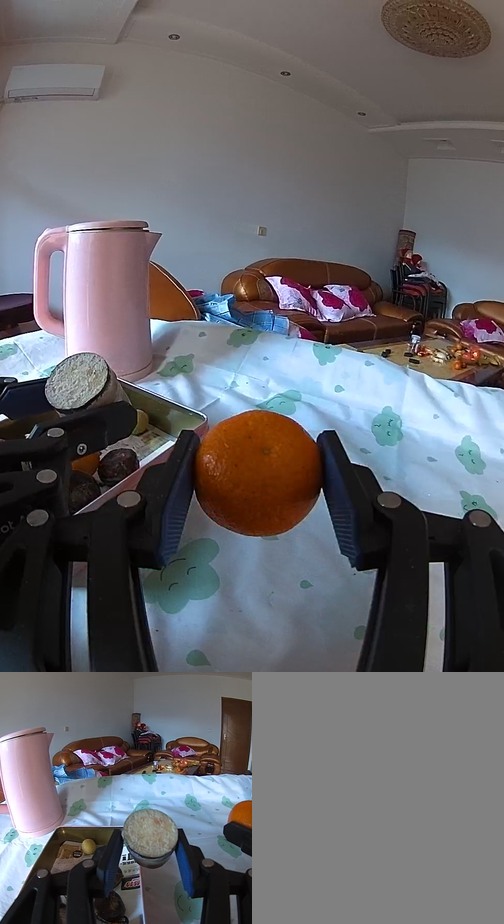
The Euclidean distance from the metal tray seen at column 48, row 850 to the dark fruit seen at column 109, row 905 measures 5.3 inches.
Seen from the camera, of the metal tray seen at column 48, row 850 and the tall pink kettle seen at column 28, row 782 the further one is the tall pink kettle.
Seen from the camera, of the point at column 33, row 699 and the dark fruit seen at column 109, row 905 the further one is the point at column 33, row 699.
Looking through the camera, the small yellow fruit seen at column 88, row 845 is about 10.1 inches away.
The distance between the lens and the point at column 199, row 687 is 124.1 inches.
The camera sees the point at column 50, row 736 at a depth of 12.4 inches.
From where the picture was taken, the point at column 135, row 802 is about 16.7 inches away.
